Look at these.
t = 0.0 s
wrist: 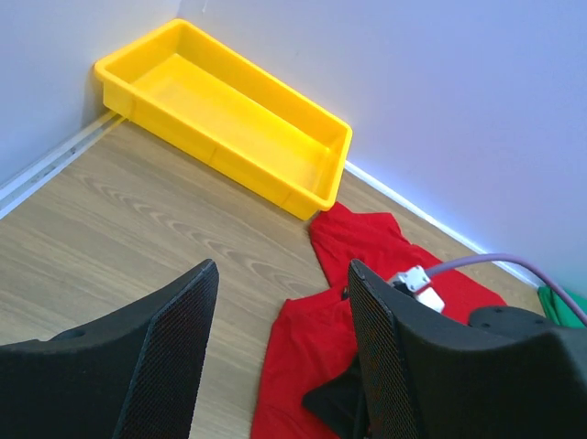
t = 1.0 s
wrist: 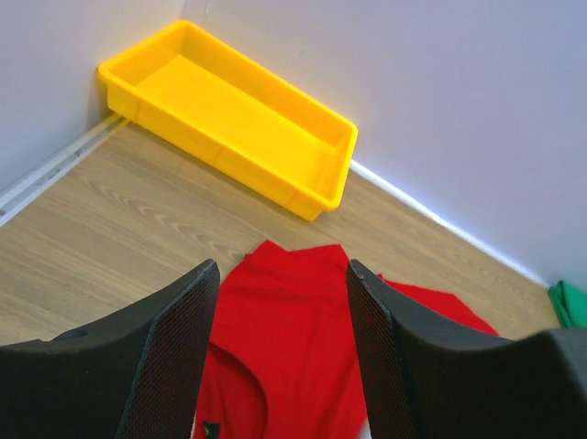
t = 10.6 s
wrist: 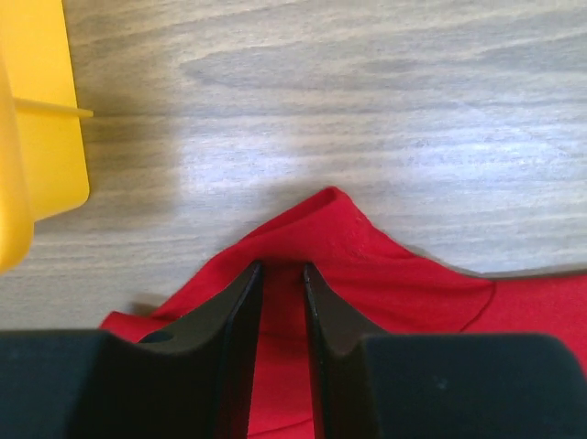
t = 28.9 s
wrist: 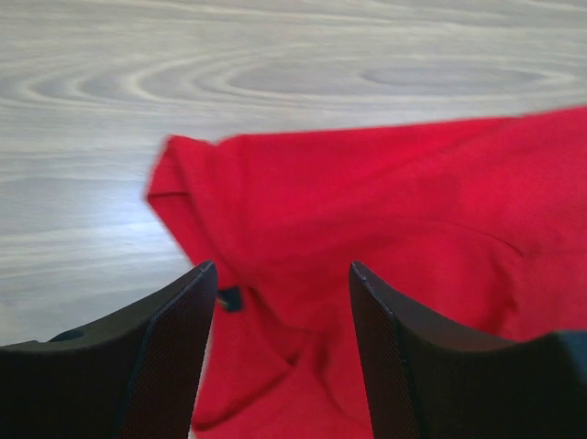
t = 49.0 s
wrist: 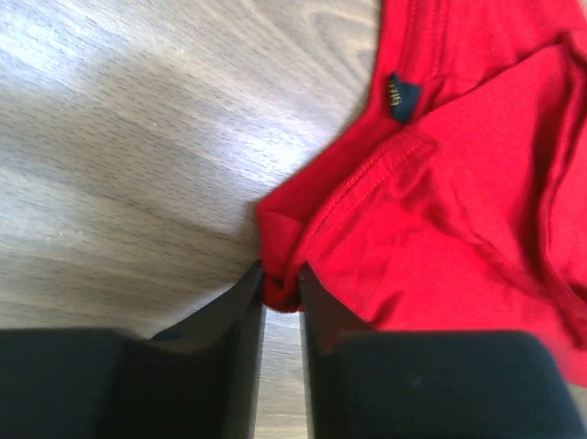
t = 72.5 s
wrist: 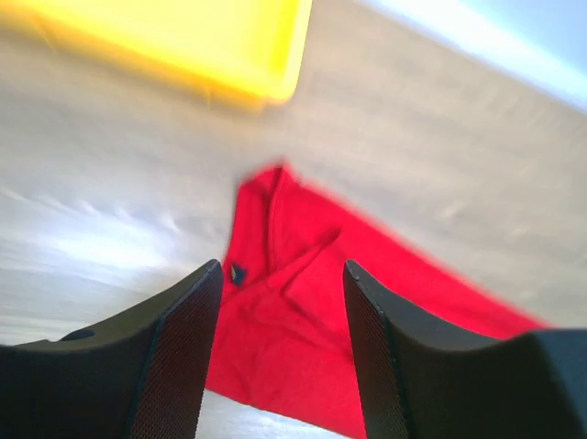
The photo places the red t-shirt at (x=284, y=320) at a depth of thirty-three centimetres.
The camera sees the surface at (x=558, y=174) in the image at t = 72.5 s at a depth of fifty-five centimetres.
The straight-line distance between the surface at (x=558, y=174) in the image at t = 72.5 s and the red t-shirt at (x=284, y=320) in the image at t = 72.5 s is fifty centimetres.
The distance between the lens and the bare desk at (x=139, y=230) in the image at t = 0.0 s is forty-three centimetres.
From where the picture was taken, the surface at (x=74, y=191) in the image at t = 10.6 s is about fourteen centimetres away.
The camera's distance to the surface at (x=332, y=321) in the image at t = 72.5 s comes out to thirty-five centimetres.
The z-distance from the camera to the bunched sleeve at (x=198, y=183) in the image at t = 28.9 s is twenty-one centimetres.
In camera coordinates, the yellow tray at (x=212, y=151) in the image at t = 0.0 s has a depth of fifty-one centimetres.
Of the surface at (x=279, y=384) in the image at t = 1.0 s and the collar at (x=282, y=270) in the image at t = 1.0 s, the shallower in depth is the surface at (x=279, y=384) in the image at t = 1.0 s.
